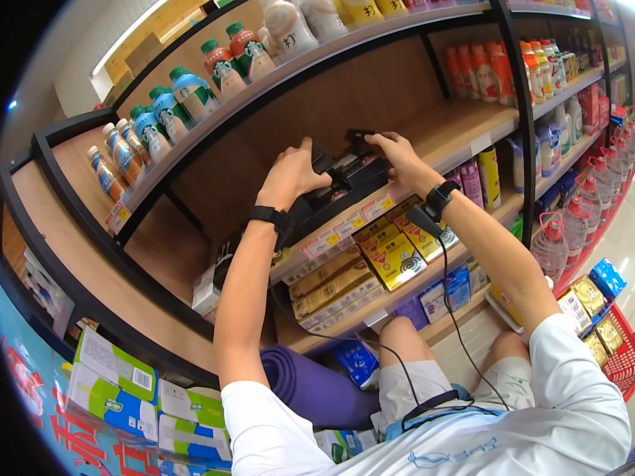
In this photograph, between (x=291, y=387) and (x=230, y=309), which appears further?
(x=291, y=387)

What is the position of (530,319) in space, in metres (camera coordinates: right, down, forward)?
(0.269, 0.109, 0.213)

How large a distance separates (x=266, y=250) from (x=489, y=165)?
0.666 metres

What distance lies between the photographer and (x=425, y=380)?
558 millimetres

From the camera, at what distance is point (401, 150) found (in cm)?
40.5

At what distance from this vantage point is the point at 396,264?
71.0cm

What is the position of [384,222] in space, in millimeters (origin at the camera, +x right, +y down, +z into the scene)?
(230, -56, 828)

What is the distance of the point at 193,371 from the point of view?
48.0cm

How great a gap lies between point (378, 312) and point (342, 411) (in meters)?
0.328

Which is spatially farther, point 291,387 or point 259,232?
point 291,387

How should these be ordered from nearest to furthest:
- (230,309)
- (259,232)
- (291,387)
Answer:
(230,309) → (259,232) → (291,387)

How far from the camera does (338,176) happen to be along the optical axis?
0.549 metres

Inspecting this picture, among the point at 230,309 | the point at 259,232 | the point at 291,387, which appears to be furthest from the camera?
the point at 291,387

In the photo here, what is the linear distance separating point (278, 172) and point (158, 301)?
47.0cm

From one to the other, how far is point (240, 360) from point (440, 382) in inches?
23.06

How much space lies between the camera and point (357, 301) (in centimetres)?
69.9

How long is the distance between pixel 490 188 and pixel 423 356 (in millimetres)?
577

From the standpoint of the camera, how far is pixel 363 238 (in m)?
0.839

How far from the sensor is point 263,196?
1.275 feet

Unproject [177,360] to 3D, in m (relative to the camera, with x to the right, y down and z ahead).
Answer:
(-0.360, 0.294, 0.477)

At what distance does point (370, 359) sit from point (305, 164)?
2.159 feet

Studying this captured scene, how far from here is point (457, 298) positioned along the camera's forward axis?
2.573 feet
